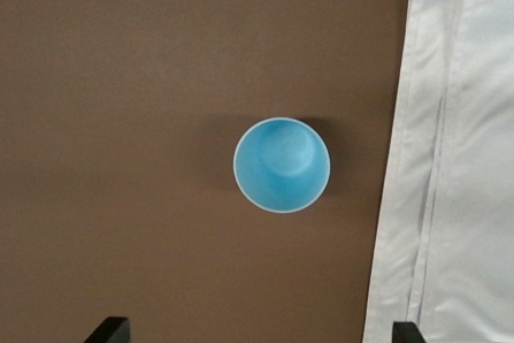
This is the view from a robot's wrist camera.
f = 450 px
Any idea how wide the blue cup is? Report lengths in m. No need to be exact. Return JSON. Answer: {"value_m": 0.08}
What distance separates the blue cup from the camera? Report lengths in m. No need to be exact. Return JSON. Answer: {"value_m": 0.43}
